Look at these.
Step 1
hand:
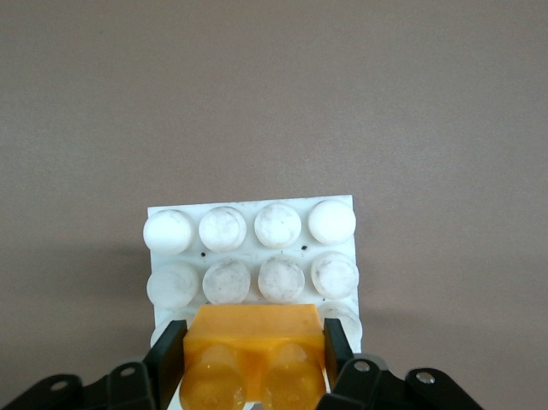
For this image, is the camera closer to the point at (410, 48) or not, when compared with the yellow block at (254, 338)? No
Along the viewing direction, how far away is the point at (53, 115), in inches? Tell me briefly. Roughly 8.2 inches.
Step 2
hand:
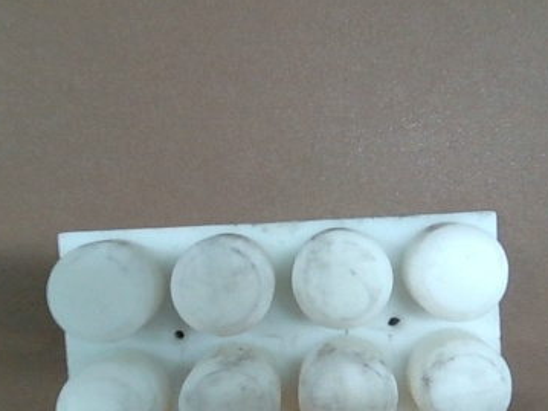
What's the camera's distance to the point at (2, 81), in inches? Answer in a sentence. The camera is 7.1 inches from the point at (2, 81).
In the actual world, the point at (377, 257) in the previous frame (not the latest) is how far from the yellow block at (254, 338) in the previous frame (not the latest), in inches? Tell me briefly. Close to 4.2 inches.
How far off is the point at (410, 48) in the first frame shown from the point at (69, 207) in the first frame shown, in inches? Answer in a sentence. My estimate is 9.5 inches.
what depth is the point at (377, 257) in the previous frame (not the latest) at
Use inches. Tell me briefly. Approximately 8.4 inches.
